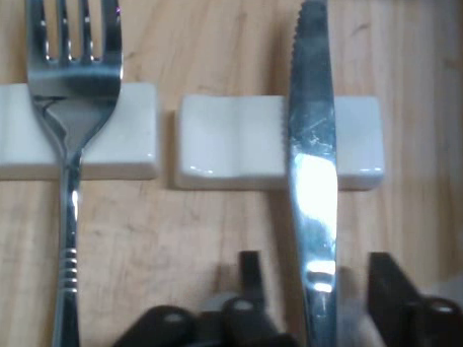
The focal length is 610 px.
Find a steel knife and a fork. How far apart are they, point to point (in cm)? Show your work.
Steel knife: at (313, 143), depth ≈ 21.5 cm
Fork: at (73, 93), depth ≈ 20.8 cm
Difference in the image plane ≈ 8.4 cm
Depth difference = 21.5 - 20.8 = 0.7 cm
Distance = √(difference in the image plane² + depth difference²) = √(8.4² + 0.7²) = 8.4 cm
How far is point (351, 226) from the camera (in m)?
0.228
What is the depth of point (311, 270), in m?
0.209
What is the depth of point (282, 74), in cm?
24.4
